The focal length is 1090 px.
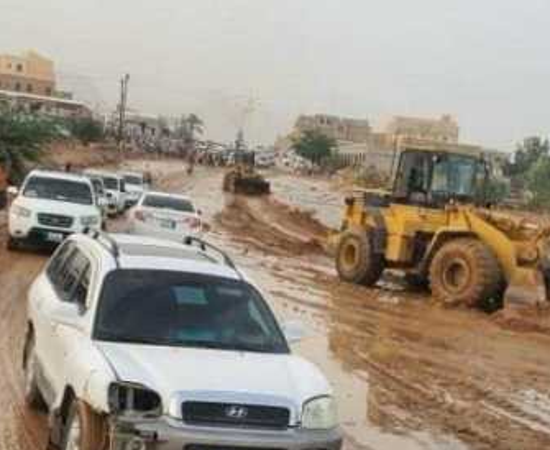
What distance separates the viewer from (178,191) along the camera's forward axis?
58795 mm

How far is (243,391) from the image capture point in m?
6.72

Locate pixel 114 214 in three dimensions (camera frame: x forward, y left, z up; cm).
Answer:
(3868, 568, 37)

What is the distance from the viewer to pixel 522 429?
10.7 m

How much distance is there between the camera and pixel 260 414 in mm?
6718

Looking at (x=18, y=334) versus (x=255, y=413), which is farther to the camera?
(x=18, y=334)

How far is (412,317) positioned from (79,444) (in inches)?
493

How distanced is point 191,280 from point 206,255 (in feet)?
3.10

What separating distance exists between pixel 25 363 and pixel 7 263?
10905mm

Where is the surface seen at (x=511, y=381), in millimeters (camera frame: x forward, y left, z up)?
(13416, -2930, -1944)

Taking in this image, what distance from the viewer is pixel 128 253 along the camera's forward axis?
839 cm

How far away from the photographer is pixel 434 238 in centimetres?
2132

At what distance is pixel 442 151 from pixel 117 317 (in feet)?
49.0

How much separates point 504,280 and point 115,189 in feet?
73.9

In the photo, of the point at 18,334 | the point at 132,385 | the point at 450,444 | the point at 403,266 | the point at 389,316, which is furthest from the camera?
the point at 403,266

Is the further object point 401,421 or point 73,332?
point 401,421

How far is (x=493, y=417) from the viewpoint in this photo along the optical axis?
11.1 metres

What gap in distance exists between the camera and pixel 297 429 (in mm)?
6782

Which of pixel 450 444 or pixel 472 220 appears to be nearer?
pixel 450 444

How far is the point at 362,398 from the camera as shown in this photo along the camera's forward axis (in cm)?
1164

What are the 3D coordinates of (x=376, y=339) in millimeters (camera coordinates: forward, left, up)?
(16009, -1501, -1682)

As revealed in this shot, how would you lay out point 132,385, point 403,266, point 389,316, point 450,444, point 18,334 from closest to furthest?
point 132,385 → point 450,444 → point 18,334 → point 389,316 → point 403,266

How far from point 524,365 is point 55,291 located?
7.85 m
